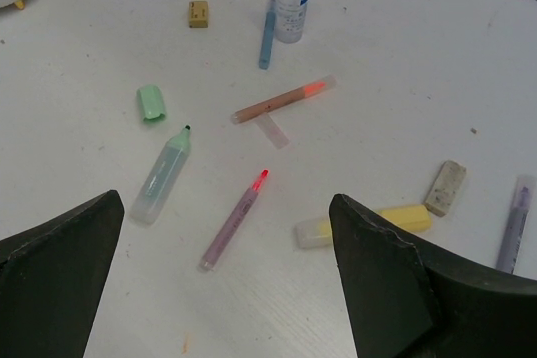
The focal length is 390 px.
distance the small ochre block @ (198,12) and the tan block @ (446,184)
Answer:
About 32.4 cm, straight-line.
distance the greyish-purple pen @ (513,222) and the blue pen @ (267,34)
Answer:
About 30.9 cm, straight-line.
distance the red-tipped pen @ (236,219) and the orange pen @ (281,100)
Answer:
About 13.6 cm, straight-line.
distance the green eraser @ (151,102) and the green marker @ (161,179)
Answer:
About 8.5 cm, straight-line.
